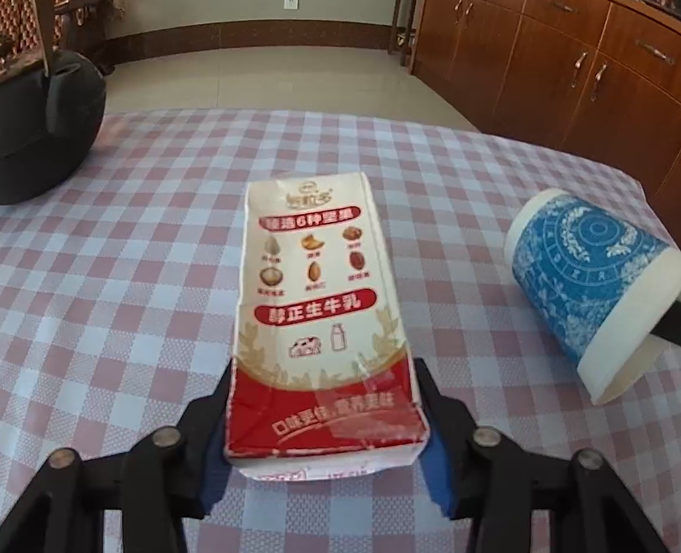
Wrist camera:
How much farther into the scene does the spot at pixel [143, 151] lie than the spot at pixel [44, 348] (mm)? Reply in plain English. My estimate is 114 mm.
Please tell me the depth of the spot at pixel [456, 115] as seen from the camera. [mm] Reply in plain English. The spot at pixel [456, 115] sits about 1511 mm away.
At what distance from the camera does the spot at pixel [273, 153] appear (mm)? Reply in plain English. It's about 249 mm away.
What's the distance to the spot at pixel [430, 21] from the camera position (mm)? Reply in plain English. Close to 1530 mm.
Would you say the spot at pixel [553, 170] lies more than 600 mm from where the camera is? No.
